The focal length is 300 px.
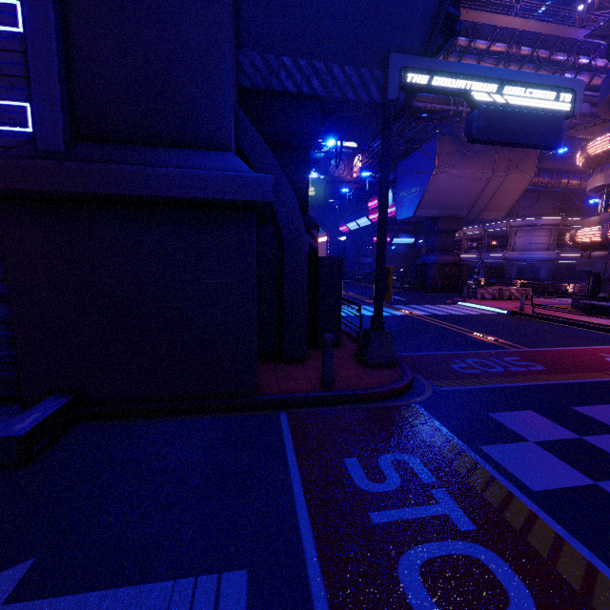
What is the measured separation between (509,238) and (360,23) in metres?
46.1

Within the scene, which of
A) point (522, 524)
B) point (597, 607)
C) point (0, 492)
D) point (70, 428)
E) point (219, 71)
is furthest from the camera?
point (219, 71)

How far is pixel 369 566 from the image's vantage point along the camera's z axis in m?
2.73

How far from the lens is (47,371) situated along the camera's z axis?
16.7 feet

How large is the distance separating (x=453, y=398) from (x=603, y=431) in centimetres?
227

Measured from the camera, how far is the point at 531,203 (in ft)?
135

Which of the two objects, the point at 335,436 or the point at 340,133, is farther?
the point at 340,133

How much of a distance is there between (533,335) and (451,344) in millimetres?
4253

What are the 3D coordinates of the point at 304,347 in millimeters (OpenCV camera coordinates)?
(-12, 1101, 7914)

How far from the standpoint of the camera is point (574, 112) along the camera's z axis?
7.84 m

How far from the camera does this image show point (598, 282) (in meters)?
17.3

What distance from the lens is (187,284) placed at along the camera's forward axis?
208 inches

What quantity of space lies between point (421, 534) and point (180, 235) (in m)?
5.22

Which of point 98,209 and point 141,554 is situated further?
point 98,209

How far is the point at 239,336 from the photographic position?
5.56 meters

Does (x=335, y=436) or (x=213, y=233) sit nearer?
(x=335, y=436)

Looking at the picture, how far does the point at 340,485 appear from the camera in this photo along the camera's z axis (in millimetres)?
3730

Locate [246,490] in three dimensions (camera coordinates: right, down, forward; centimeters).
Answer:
(-70, 220, 363)

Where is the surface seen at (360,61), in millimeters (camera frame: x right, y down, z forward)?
(1477, -6450, 8078)

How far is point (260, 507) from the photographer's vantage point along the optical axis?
11.1 ft

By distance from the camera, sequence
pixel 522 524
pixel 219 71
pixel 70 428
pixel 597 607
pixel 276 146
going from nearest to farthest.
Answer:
pixel 597 607
pixel 522 524
pixel 70 428
pixel 219 71
pixel 276 146

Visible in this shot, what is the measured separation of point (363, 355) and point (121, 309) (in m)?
5.43

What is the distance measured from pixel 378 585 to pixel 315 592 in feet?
1.76
